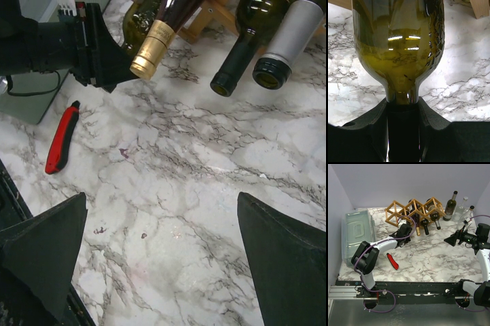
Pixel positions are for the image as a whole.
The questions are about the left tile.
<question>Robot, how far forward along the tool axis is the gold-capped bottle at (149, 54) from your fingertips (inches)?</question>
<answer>8.2in</answer>
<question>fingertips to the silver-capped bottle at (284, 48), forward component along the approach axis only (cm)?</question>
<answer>12.3cm</answer>
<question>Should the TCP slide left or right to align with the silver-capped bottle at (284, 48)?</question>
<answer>right</answer>
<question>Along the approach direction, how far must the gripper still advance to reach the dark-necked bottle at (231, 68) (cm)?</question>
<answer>20.2cm</answer>
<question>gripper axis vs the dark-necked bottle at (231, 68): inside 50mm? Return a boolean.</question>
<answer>false</answer>
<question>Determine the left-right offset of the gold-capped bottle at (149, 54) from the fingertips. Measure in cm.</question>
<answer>1.8cm left</answer>
